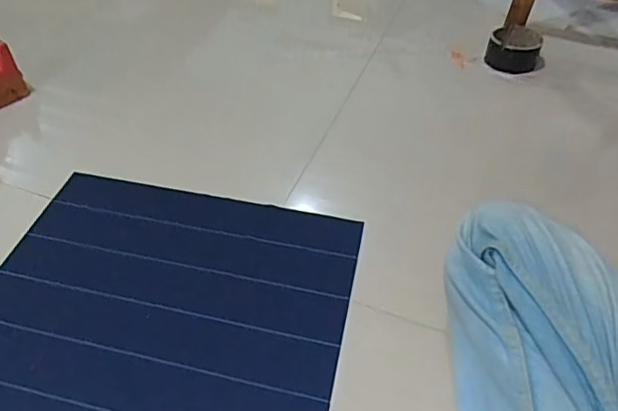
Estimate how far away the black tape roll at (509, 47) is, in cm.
90.7
